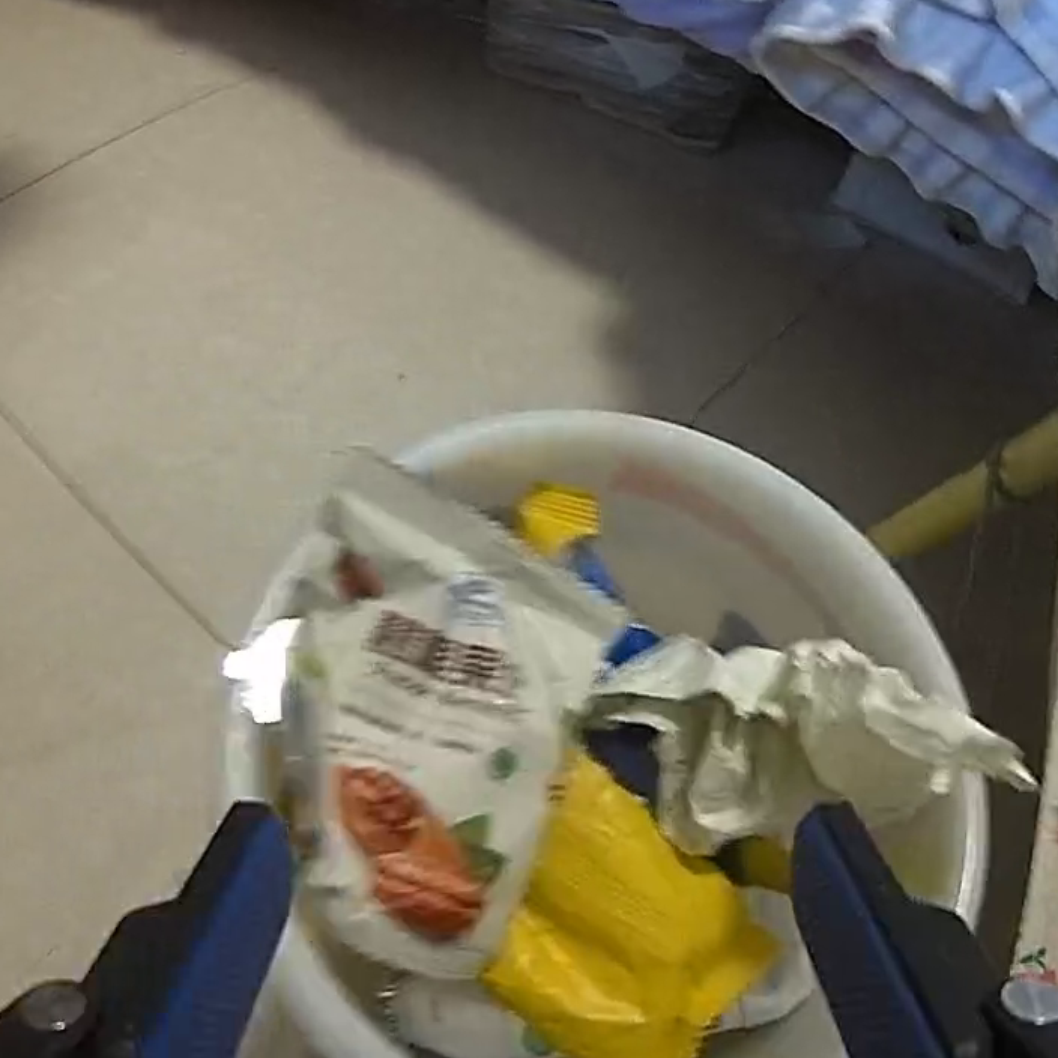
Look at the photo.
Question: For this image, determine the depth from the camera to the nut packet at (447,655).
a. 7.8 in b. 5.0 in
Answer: a

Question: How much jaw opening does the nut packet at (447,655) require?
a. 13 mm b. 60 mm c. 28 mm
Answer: b

